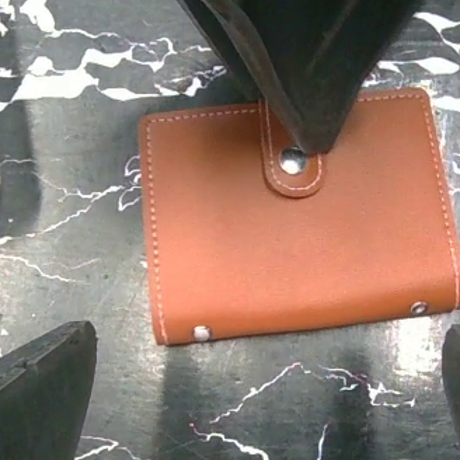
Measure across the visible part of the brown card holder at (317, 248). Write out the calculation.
Actual size ~ 10.4 cm
Opposite edges: (146, 231), (449, 199)
Size in pixels = sqrt((449 - 146)**2 + (231 - 199)**2) = 305 px
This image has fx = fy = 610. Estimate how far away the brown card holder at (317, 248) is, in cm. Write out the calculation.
Distance = focal length * actual size / size in pixels = 610 * 10.4 / 305 = 20.8 cm
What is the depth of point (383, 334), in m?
0.213
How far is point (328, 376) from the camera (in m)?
0.211
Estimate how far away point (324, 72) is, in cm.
16.8
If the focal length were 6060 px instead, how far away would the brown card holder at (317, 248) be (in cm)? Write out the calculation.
Distance = focal length * actual size / size in pixels = 6060 * 10.4 / 305 = 206.6 cm
